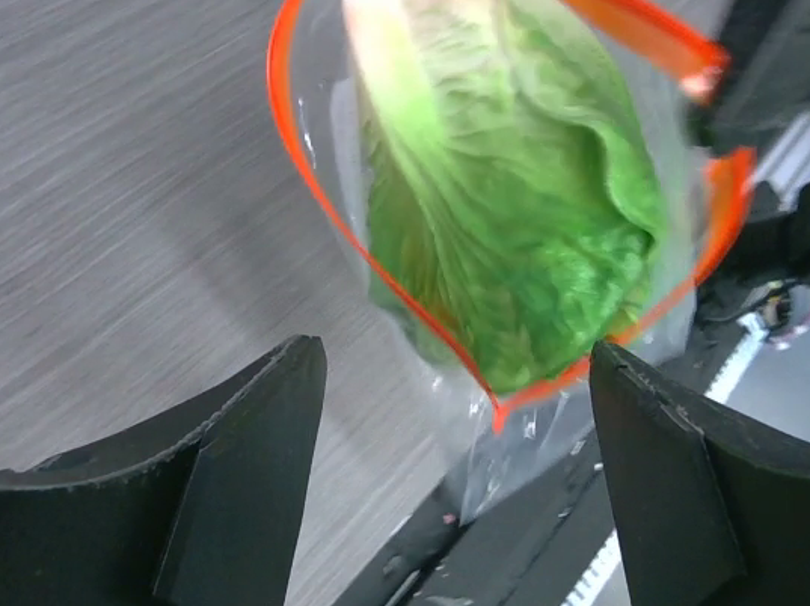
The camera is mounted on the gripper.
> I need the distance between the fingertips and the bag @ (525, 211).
approx 2.0 inches
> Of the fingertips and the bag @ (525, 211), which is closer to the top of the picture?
the bag @ (525, 211)
